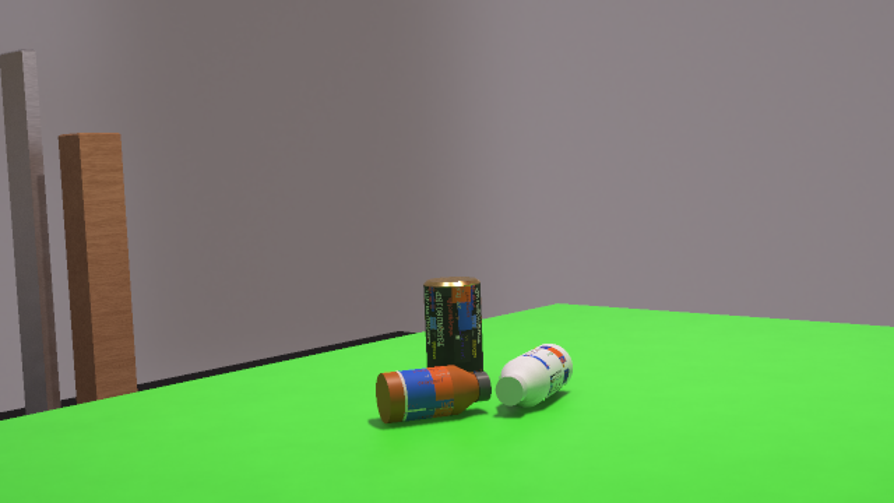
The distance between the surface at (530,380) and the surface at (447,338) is 6.2 in.
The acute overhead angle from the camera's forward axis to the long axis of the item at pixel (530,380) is 24 deg.
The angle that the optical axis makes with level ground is 5 deg.
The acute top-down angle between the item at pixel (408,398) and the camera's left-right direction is 20 deg.
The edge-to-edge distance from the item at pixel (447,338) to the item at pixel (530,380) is 2.5 in.
